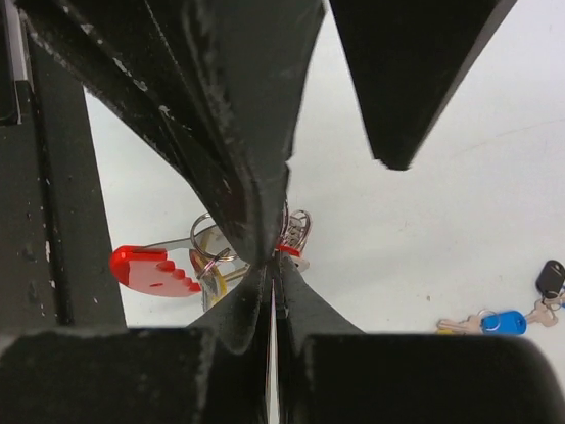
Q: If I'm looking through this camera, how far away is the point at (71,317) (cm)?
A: about 27.7 centimetres
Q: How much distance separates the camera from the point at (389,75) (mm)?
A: about 115 millimetres
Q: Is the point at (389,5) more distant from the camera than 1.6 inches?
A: yes
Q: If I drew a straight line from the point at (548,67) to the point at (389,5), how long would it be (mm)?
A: about 553 millimetres
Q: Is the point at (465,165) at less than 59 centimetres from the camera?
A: yes
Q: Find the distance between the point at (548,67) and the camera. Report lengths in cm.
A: about 53.0 centimetres
